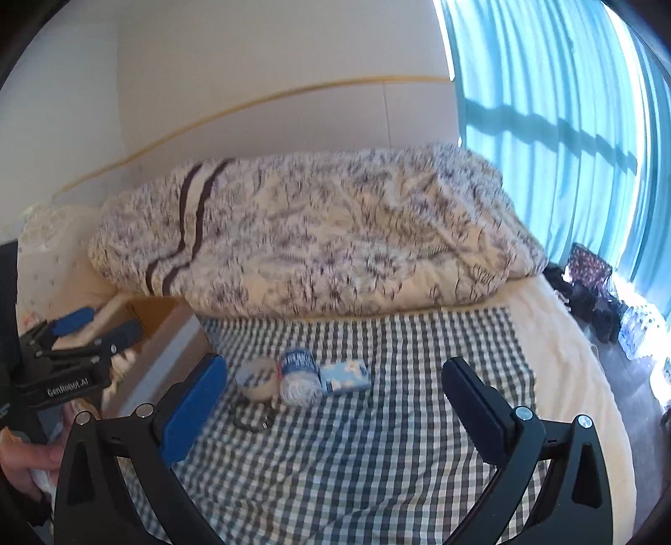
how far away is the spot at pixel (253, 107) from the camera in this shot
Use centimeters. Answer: The depth is 102.8 cm.
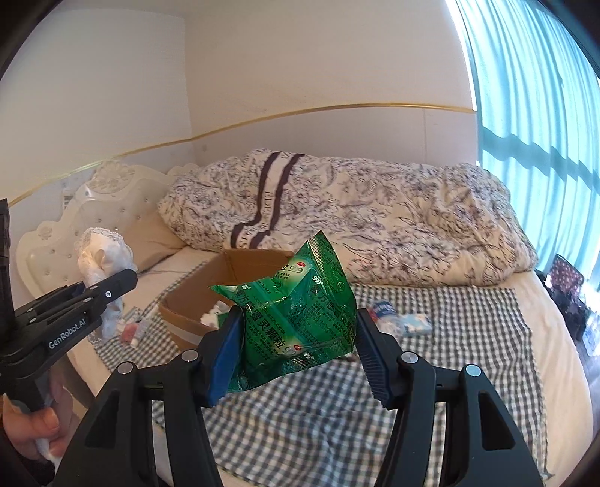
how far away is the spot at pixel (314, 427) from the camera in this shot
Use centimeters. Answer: The depth is 29.0 cm.
